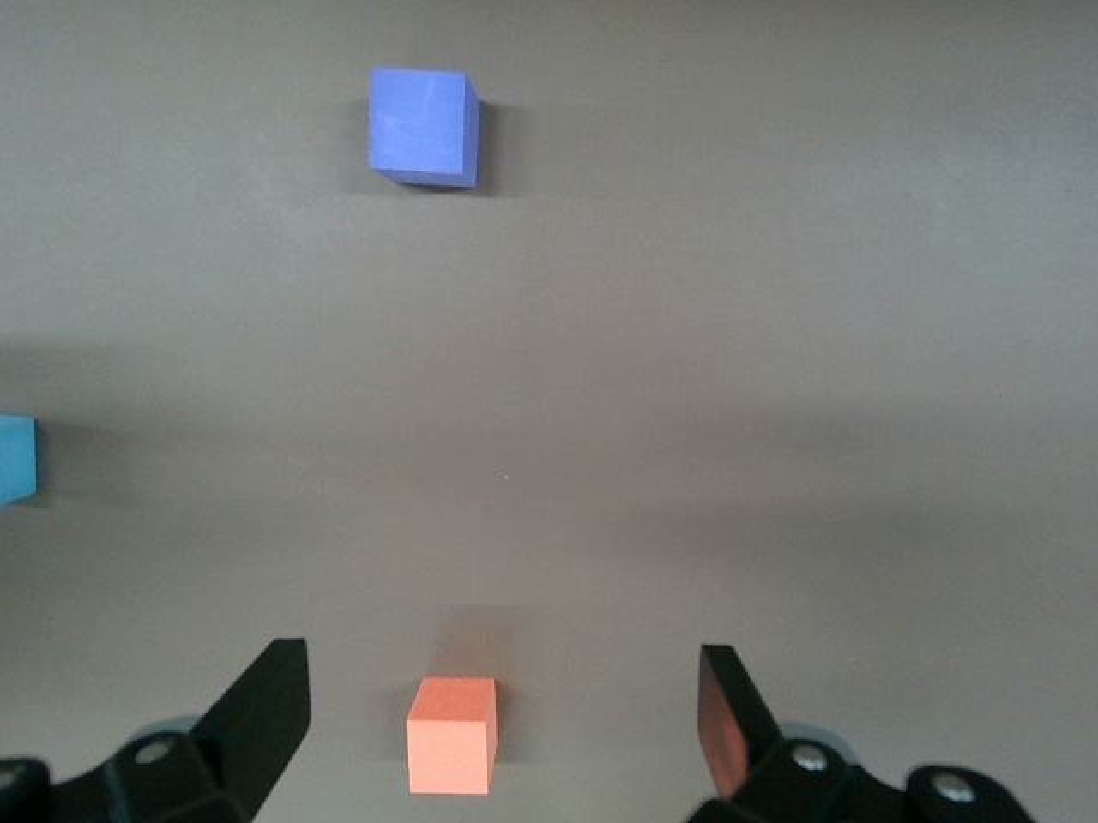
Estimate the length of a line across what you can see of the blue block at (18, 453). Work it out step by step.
Actual size ≈ 6.3 cm
Edge pixels: (18, 417), (18, 498)
Size in the image = 498 - 417 = 81 px
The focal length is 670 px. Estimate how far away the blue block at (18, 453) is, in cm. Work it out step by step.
Distance = focal length × actual size / size in the image = 670 × 6.3 / 81 = 52.1 cm
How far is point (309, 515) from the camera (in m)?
0.53
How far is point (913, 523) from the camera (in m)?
0.52
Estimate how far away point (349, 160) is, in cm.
47.5
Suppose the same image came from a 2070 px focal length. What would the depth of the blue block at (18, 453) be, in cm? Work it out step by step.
Distance = focal length × actual size / size in the image = 2070 × 6.3 / 81 = 161.0 cm
